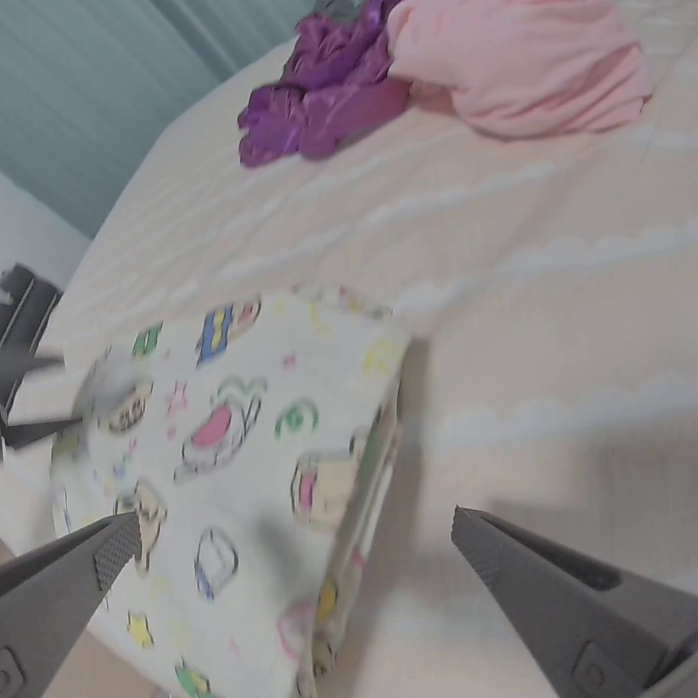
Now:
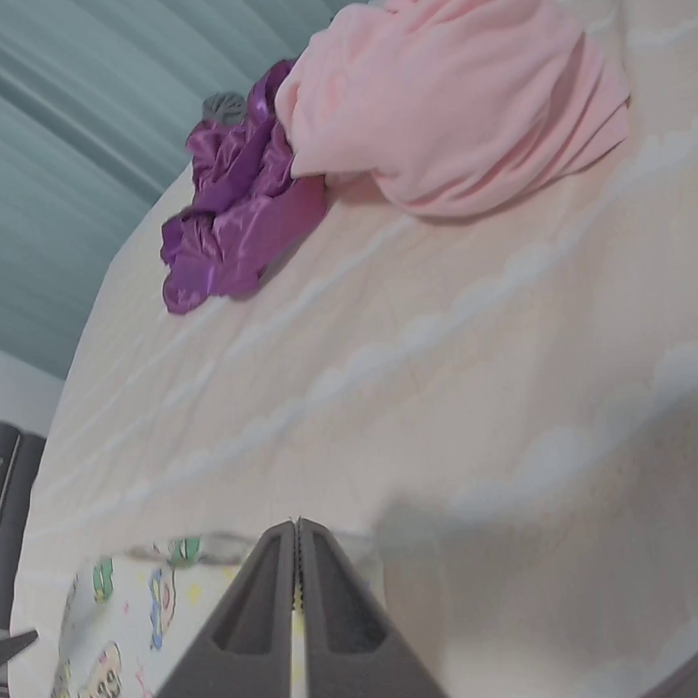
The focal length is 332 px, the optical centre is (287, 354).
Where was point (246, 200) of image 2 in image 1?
[339, 85]
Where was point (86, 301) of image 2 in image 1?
[128, 162]
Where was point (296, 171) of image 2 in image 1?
[393, 72]
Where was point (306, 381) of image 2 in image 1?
[361, 213]
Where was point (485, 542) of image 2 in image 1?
[465, 306]
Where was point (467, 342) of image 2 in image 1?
[482, 202]
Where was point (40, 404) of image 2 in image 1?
[61, 253]
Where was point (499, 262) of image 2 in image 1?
[518, 166]
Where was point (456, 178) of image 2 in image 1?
[505, 103]
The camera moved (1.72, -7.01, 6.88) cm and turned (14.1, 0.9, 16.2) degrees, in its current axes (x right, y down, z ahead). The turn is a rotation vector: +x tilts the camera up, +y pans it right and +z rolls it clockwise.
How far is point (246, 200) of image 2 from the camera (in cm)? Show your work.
Match in image 1: (339, 85)
Lens distortion: too large to triangulate
Estimated depth ~ 29.8 cm
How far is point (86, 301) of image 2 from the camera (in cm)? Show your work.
Match in image 1: (128, 162)
Lens distortion: too large to triangulate
Estimated depth ~ 173.5 cm
